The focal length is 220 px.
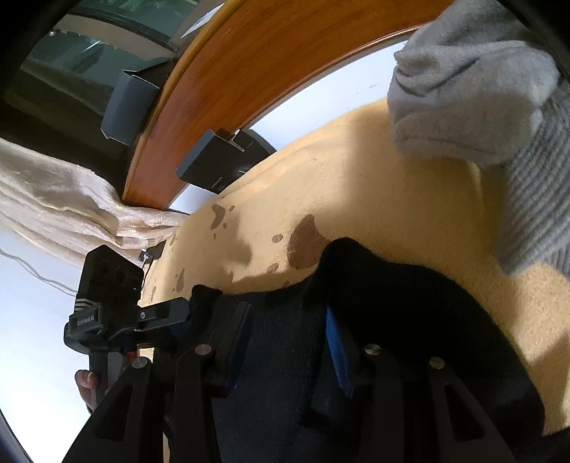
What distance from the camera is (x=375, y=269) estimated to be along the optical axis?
0.320 ft

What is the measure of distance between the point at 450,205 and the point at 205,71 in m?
0.233

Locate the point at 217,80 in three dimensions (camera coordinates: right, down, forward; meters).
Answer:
(-0.071, -0.169, 0.162)

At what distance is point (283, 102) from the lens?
7.56 inches

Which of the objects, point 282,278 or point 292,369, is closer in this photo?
point 292,369

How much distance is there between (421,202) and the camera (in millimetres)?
107

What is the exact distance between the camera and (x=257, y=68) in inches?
6.00

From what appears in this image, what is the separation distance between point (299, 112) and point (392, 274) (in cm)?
19.7

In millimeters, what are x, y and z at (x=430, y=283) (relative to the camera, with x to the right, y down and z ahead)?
(62, 15, 80)

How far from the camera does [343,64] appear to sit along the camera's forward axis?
14.1cm

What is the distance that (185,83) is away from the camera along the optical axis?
16.1cm

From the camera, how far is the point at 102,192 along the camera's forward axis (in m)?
0.379

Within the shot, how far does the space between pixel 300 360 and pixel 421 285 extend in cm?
7.1

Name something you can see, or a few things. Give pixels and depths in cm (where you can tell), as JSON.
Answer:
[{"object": "black garment", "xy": [409, 303], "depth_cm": 8.3}, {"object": "crumpled grey knitted garment", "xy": [463, 106]}]

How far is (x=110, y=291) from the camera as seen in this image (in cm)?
17.3

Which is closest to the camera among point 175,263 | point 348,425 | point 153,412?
point 153,412

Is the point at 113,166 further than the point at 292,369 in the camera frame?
Yes

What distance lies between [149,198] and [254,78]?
368 mm
